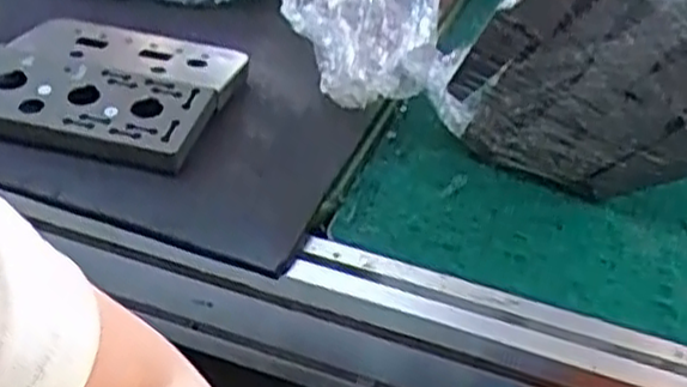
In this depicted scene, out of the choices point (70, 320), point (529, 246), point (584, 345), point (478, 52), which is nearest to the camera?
point (70, 320)

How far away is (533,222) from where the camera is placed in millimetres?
523

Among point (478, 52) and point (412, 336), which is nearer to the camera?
point (412, 336)

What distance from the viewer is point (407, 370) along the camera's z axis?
0.47 meters

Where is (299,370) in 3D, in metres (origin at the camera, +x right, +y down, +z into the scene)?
(-0.025, 0.102, 0.491)

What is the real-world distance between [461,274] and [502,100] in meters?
0.12

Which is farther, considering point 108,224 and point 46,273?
point 108,224

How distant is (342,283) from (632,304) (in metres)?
0.16

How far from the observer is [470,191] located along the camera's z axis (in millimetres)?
538

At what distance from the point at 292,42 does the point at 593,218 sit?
236mm

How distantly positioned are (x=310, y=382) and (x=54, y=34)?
29.8 centimetres

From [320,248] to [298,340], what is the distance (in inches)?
2.10

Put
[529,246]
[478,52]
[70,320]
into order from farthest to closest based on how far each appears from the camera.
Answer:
1. [478,52]
2. [529,246]
3. [70,320]

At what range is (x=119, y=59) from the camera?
58.5cm

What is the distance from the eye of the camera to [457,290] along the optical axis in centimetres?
46.2

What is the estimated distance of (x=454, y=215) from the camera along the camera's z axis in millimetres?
521

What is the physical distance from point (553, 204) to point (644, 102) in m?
0.08

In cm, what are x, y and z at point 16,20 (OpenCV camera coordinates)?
(-23.5, -12.4, 60.9)

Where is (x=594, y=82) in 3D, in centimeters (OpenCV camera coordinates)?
(14.9, -6.6, 51.1)

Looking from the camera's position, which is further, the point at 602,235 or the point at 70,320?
the point at 602,235

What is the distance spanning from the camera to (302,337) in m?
0.48

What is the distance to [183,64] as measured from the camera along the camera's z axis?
58.5 cm

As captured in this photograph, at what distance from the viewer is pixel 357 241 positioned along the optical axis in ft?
1.59
